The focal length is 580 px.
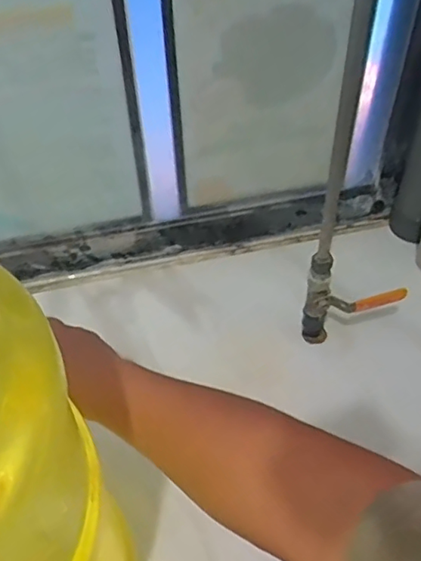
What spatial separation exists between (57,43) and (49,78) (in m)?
0.038

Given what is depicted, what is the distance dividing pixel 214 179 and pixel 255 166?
0.177 feet

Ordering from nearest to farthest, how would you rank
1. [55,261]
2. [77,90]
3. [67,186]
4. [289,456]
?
1. [289,456]
2. [77,90]
3. [67,186]
4. [55,261]

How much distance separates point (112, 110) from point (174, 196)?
0.469 feet

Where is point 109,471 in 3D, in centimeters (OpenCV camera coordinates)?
(-10.1, 19.1, 55.8)

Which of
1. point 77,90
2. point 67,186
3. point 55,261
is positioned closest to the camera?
point 77,90

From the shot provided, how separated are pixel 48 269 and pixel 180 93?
0.969ft

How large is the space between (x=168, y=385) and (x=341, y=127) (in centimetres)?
26.9

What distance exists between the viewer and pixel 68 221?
0.747m

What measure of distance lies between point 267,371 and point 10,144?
0.392 m

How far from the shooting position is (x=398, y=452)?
2.082 ft

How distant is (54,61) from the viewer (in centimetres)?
61.6

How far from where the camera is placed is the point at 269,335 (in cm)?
71.6

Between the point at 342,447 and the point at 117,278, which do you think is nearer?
the point at 342,447

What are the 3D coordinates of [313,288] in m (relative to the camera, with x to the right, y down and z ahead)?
(0.117, 0.010, 0.659)

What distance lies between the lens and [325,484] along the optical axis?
33.8cm

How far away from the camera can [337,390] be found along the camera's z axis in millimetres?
674

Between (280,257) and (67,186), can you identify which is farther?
(280,257)

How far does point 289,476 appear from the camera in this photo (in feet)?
1.134

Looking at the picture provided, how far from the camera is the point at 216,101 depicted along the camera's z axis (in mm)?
688

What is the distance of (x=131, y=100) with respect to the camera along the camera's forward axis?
0.657 m

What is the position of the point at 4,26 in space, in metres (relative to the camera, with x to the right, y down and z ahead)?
(-0.201, -0.246, 0.587)

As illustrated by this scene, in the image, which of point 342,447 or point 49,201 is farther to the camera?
point 49,201
